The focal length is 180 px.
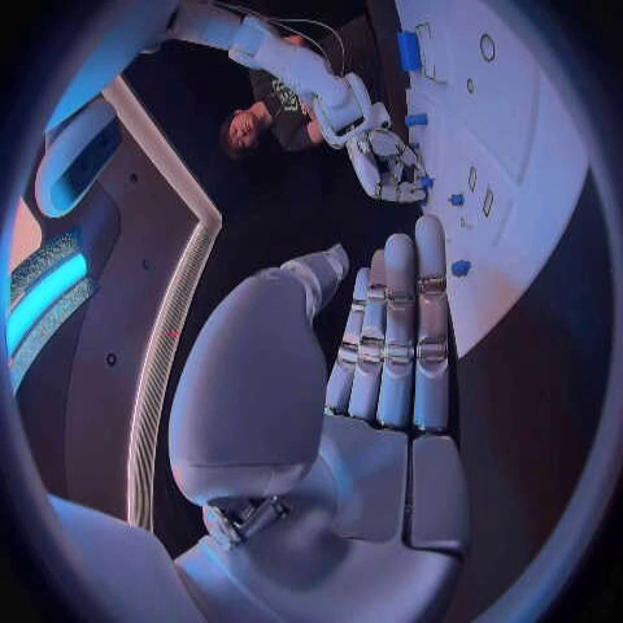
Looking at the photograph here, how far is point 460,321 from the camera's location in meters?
0.23

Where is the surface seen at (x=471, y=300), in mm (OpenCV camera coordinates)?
(217, -13, 190)

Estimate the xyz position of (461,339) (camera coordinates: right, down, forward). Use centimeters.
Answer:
(23.3, 3.5, 22.6)

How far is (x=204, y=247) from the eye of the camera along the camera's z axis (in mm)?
1379

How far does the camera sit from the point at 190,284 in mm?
1249

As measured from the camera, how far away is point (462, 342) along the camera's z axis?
222mm

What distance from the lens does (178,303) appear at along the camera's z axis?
116.4 centimetres

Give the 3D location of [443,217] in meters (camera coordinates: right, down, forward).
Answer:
(0.221, -0.131, 0.244)

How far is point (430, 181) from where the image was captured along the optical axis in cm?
25.9

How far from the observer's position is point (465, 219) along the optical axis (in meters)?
0.17

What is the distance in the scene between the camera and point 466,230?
0.17 meters

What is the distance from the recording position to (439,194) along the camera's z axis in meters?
0.24
